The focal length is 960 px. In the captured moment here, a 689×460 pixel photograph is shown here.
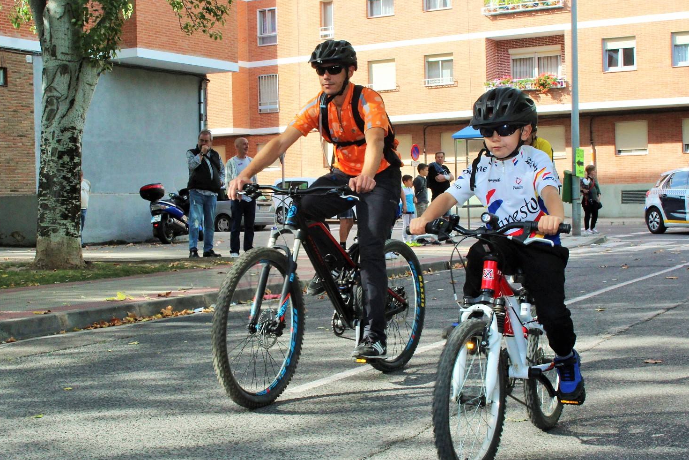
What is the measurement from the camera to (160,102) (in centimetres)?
2543

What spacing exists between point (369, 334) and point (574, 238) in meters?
16.8

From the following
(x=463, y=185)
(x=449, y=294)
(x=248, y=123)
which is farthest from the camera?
(x=248, y=123)

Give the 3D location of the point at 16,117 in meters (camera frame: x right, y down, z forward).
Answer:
(-7.42, -2.54, 21.38)

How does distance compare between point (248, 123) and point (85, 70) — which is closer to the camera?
point (85, 70)

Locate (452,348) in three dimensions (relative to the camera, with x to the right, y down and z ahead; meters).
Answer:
(0.41, 0.45, 3.70)

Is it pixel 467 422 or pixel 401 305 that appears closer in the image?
pixel 467 422

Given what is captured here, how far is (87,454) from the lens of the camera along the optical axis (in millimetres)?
4351

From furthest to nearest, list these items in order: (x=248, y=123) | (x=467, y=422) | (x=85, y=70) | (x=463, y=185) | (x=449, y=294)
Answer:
1. (x=248, y=123)
2. (x=85, y=70)
3. (x=449, y=294)
4. (x=463, y=185)
5. (x=467, y=422)

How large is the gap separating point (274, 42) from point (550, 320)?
4482 centimetres

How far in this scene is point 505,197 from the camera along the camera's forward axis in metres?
4.48

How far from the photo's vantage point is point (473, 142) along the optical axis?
3886cm

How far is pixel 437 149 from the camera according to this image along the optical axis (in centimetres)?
4329

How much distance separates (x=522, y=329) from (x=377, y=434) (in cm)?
94

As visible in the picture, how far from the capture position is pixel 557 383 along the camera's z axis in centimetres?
461

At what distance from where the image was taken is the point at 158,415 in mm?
5147

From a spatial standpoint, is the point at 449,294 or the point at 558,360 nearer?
the point at 558,360

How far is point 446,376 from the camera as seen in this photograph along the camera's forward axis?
3.66 meters

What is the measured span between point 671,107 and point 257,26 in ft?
68.0

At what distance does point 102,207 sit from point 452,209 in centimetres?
1857

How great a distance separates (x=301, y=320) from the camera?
213 inches

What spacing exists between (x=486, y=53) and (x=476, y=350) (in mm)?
37909

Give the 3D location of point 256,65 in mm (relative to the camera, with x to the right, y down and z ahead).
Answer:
(-4474, -8351, 48473)
